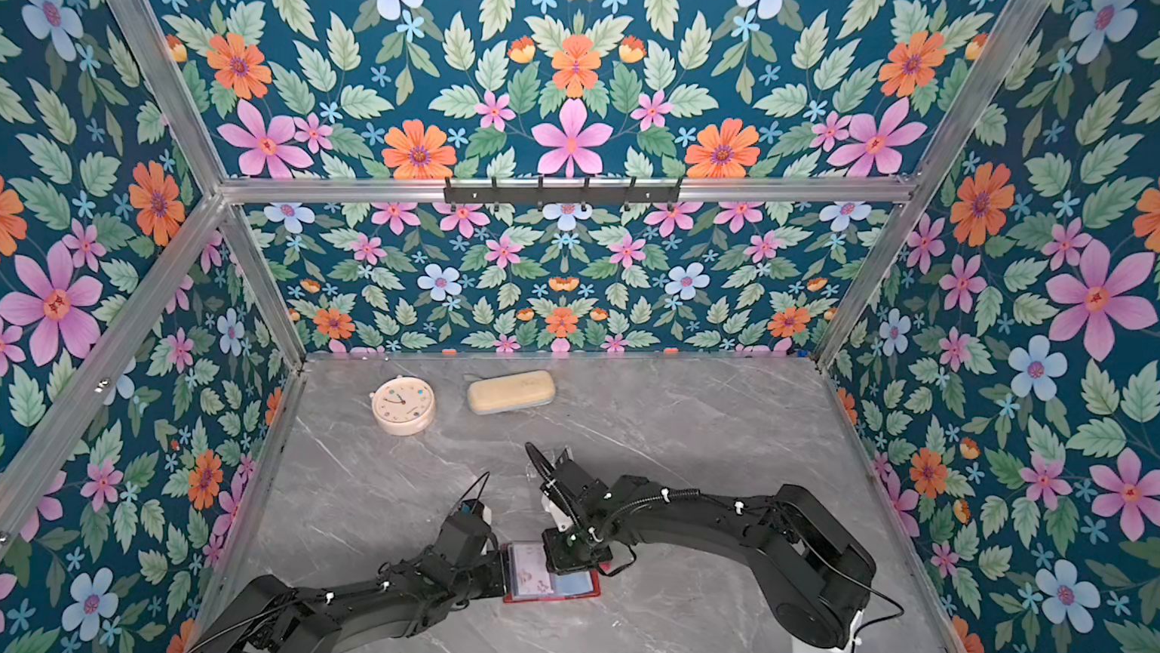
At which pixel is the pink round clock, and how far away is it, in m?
(402, 405), 1.116 m
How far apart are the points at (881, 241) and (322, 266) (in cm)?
106.3
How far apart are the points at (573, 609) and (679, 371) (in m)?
0.581
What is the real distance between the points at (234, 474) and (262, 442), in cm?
11.8
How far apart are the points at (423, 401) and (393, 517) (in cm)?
24.5
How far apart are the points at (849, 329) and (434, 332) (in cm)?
89.5
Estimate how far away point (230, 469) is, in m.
1.038
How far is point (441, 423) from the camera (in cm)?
112.1
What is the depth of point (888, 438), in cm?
106.5
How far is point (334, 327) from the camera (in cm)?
121.6
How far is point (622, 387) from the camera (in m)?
1.183
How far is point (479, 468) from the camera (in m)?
1.052
